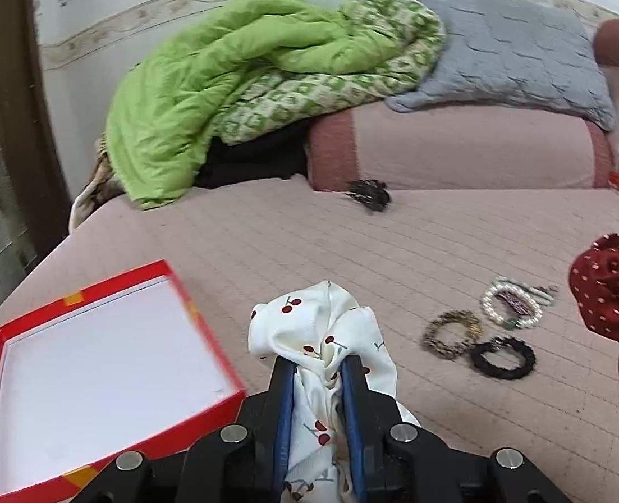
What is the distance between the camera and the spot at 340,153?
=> around 27.8 inches
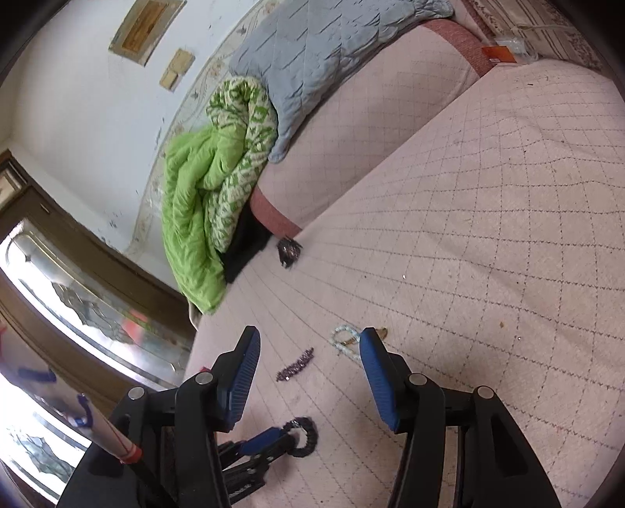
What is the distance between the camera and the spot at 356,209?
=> around 17.0 inches
